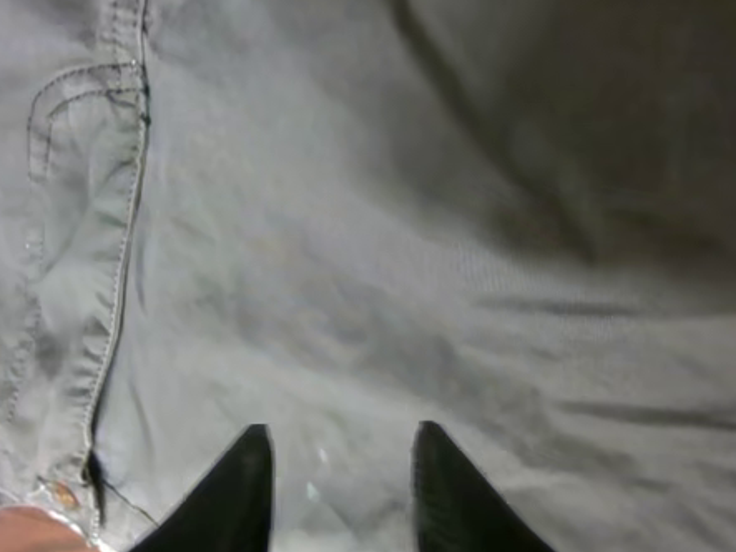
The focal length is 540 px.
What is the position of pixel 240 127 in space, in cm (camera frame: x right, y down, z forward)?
(-3.6, -4.2, 15.0)

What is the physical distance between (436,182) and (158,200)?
91 mm

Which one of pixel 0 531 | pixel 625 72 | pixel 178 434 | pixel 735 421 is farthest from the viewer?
pixel 0 531

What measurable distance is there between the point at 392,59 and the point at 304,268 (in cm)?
6.3

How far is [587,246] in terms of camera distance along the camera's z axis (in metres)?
0.14

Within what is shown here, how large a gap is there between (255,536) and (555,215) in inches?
3.91

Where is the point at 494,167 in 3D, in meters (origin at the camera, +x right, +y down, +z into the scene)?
(0.031, -0.027, 0.135)

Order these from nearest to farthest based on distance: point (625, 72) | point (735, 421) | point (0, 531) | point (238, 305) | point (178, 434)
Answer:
1. point (625, 72)
2. point (735, 421)
3. point (238, 305)
4. point (178, 434)
5. point (0, 531)

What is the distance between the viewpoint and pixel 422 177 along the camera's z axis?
141mm

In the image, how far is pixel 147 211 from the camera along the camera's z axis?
0.17m

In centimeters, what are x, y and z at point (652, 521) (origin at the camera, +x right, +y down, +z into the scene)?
(8.1, 7.0, 15.7)

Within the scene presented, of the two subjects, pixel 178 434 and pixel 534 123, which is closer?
pixel 534 123

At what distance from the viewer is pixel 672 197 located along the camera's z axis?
12.5 centimetres

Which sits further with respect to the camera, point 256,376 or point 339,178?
point 256,376

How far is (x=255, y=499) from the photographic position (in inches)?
3.09

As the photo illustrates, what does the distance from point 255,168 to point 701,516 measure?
0.516ft

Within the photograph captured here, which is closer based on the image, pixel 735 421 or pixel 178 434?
pixel 735 421

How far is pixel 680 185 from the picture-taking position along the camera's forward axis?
0.12 m

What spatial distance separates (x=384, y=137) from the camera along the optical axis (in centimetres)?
14.0

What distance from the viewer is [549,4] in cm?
11.9

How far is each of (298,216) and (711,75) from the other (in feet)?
0.34

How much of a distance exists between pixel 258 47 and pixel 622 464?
5.97 inches

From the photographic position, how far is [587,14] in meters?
0.12
